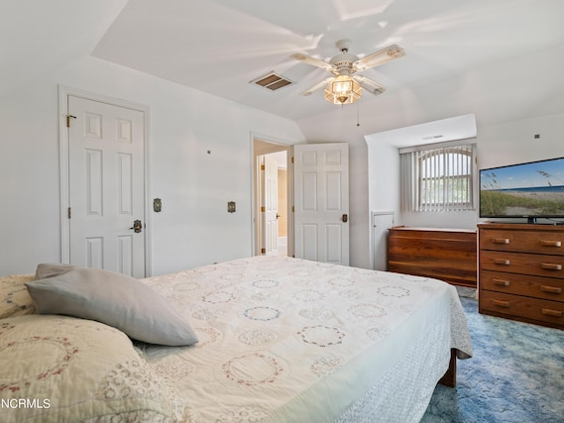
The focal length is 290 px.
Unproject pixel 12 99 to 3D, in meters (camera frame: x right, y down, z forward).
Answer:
(-2.03, -0.84, 2.13)

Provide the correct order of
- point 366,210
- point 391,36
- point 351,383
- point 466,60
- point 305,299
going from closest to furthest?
1. point 351,383
2. point 305,299
3. point 391,36
4. point 466,60
5. point 366,210

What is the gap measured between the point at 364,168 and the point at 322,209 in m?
0.84

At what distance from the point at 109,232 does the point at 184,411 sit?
94.6 inches

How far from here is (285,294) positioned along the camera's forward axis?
157cm

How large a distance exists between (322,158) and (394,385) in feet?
11.7

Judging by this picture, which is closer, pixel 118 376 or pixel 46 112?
pixel 118 376

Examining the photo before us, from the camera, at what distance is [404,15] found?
1.96 m

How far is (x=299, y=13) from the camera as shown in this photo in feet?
6.36

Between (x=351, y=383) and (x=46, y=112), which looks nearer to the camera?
(x=351, y=383)

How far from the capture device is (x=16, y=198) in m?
2.15

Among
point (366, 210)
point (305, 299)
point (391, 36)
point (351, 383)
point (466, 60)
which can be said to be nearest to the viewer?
point (351, 383)

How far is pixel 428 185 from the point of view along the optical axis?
474 centimetres

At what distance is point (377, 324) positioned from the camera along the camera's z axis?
1.15 m

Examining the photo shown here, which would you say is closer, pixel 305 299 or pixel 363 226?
pixel 305 299

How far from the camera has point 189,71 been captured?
9.15 feet

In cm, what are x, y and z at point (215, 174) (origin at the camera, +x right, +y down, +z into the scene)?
(-79, -44, 342)

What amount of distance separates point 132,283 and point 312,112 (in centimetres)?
355

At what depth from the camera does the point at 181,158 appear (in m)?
3.11

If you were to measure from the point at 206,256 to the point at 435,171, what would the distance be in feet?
12.4

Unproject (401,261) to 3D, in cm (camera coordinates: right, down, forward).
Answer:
(182, 75, 438)

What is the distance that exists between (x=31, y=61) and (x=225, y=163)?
1.96 m

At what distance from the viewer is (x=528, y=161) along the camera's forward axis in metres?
3.06
